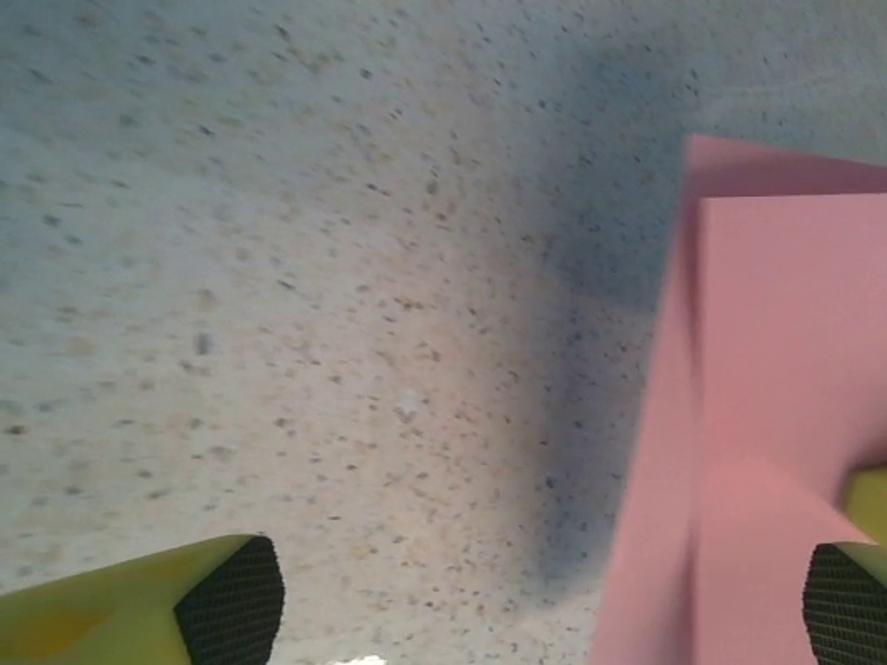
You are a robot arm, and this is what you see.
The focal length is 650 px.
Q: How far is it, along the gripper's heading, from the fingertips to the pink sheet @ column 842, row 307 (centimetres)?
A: ~8.8 cm.
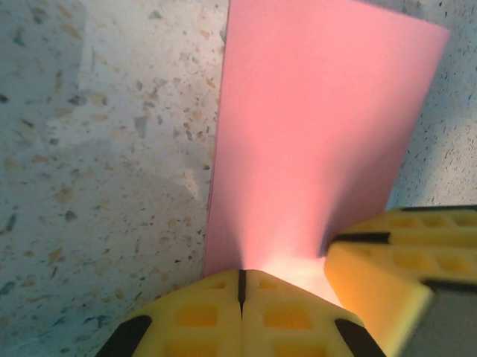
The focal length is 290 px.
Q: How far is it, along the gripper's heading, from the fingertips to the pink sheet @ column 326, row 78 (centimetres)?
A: ~2.7 cm.
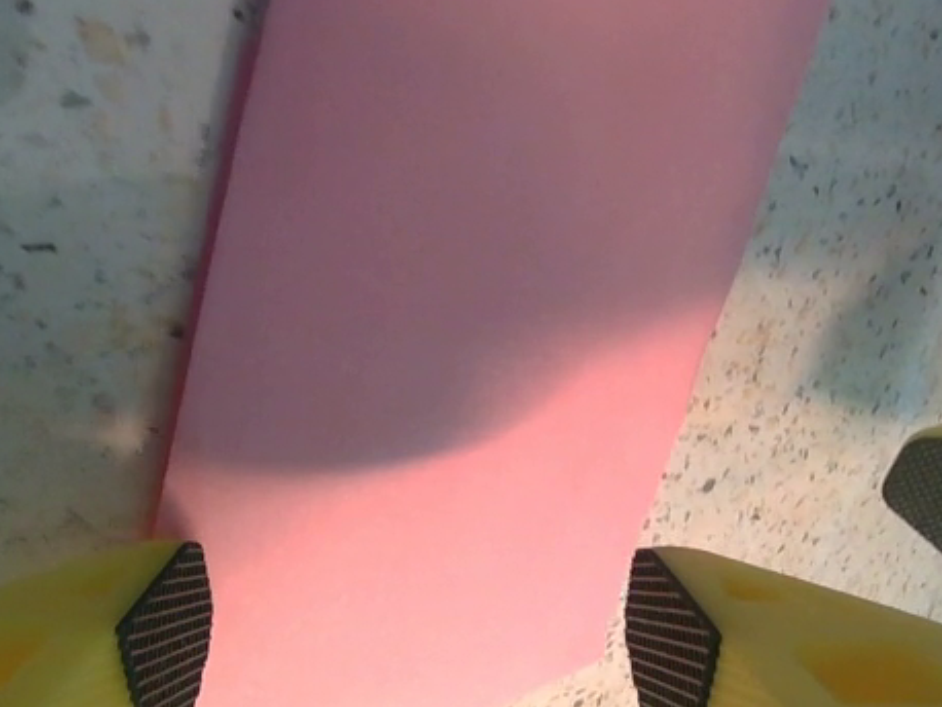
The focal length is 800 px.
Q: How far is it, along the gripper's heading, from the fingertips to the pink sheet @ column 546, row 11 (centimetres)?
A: ~4.3 cm.
